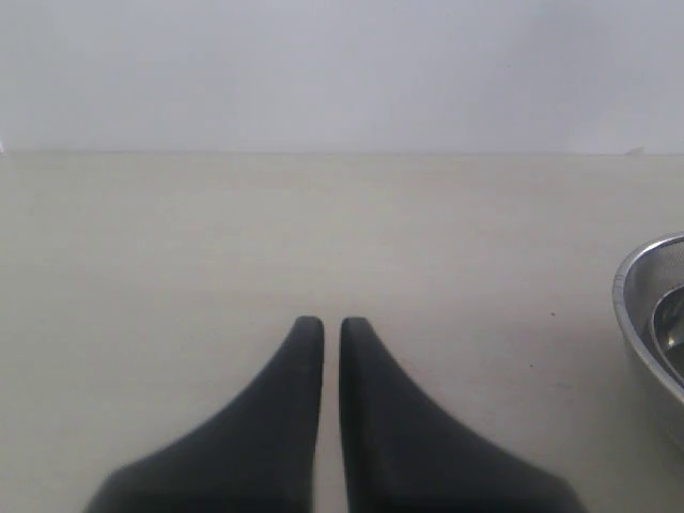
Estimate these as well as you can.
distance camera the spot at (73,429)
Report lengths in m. Maybe 0.33 m.
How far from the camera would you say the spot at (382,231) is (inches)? About 21 in.
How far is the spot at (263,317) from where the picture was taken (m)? Around 0.41 m.
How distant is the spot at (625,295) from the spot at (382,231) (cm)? Approximately 24 cm.
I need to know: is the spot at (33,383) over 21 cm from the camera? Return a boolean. true
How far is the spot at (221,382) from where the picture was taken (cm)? Somewhere near 36 cm.
